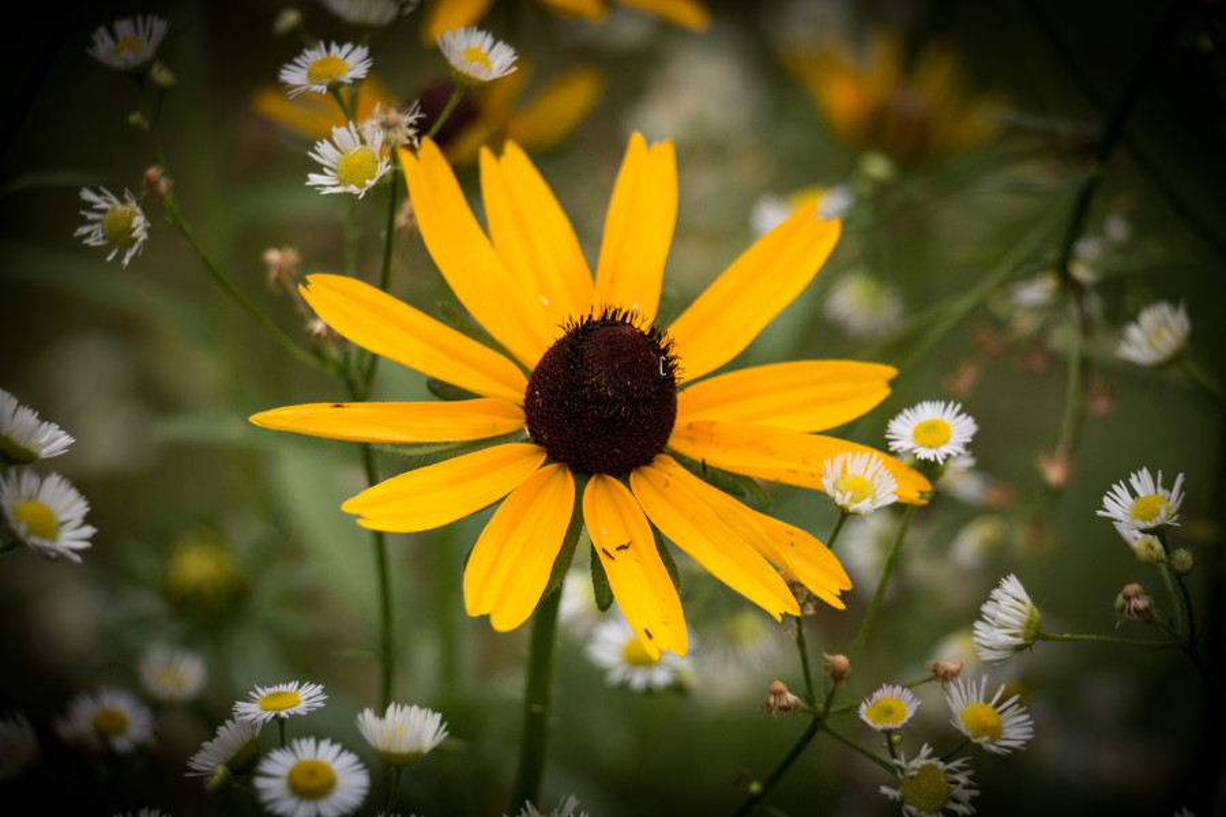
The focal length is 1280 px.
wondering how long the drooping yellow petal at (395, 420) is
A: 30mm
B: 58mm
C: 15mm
A
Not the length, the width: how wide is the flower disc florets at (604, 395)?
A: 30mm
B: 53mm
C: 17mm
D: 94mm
C
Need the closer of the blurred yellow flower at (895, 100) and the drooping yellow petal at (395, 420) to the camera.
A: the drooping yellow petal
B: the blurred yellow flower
A
